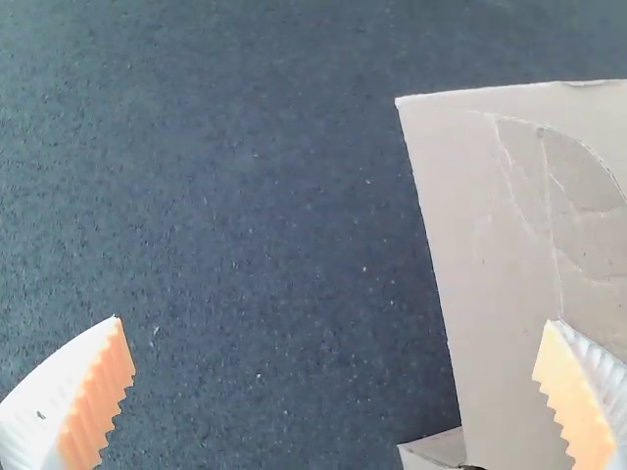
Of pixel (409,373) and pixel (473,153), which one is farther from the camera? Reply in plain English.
That's pixel (409,373).

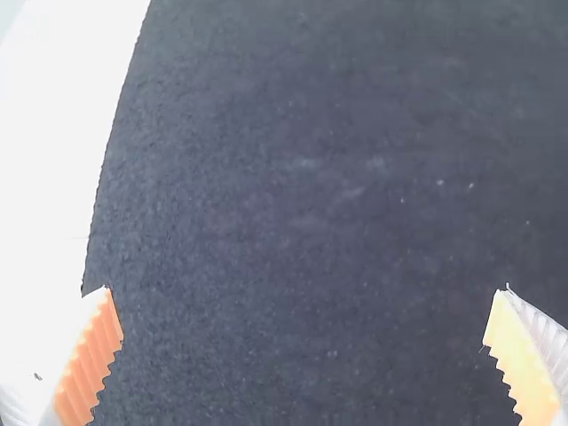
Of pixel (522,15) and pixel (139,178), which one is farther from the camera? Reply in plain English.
That's pixel (522,15).

